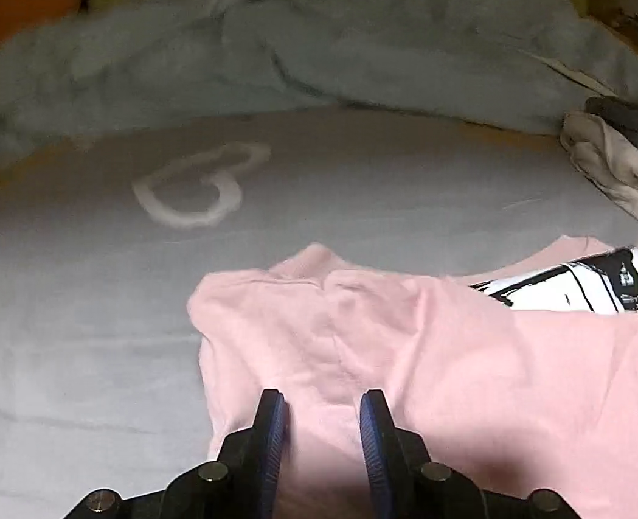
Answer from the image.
Judging by eye, the surface at [411, 292] is 131 mm from the camera.
Judging by eye, the surface at [415, 210] is 241 mm from the camera.
Between the surface at [447, 372] and the surface at [617, 297], the lens is nearest to the surface at [447, 372].
The surface at [415, 210] lies at a distance from the surface at [474, 440] of about 170 mm.
The camera sees the surface at [393, 341] at a depth of 119 mm.
The surface at [474, 440] is at a depth of 96 mm.
The camera sees the surface at [225, 485] at a depth of 68 mm.
